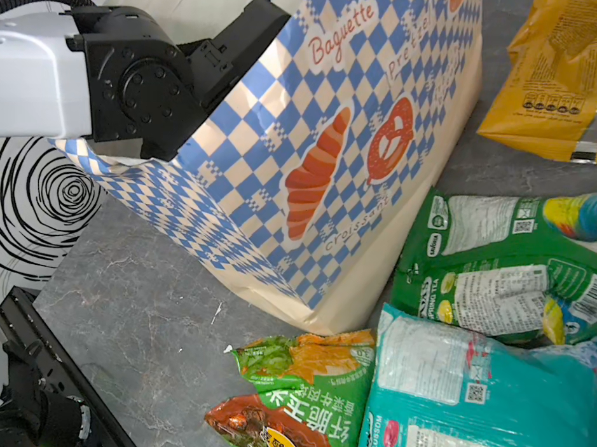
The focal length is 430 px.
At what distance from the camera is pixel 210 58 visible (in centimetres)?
28.4

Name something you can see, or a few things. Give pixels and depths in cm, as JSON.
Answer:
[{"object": "teal packet", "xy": [485, 411], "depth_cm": 28.9}, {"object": "green-and-red packet", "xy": [294, 424], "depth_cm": 32.7}, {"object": "green packet", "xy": [505, 265], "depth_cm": 33.5}, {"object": "checked bag", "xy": [340, 154], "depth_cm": 27.5}, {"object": "mustard-yellow packet", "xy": [591, 75], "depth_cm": 39.6}]

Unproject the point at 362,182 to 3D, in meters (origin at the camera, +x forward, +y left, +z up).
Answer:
(0.308, -0.040, 0.026)

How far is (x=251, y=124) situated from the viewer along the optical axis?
21.6cm

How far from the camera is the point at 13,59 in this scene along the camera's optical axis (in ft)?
0.648

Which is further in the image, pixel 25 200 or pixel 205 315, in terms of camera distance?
pixel 25 200

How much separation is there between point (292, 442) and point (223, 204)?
20.0 cm

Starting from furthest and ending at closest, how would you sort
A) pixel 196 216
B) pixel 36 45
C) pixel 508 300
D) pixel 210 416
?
pixel 210 416, pixel 508 300, pixel 196 216, pixel 36 45

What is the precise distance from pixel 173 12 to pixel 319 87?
19.1cm

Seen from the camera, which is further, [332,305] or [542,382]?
[332,305]

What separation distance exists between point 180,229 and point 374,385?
7.34 inches

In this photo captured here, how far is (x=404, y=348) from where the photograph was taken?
0.339m

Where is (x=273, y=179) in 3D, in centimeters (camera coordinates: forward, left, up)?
(24.1, 1.6, 2.3)

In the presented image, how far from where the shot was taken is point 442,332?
0.335 meters

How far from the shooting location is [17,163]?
1.975ft

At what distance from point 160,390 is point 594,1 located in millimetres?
531

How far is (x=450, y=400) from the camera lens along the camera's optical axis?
0.997ft

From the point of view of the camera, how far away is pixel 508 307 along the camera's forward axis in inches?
12.96
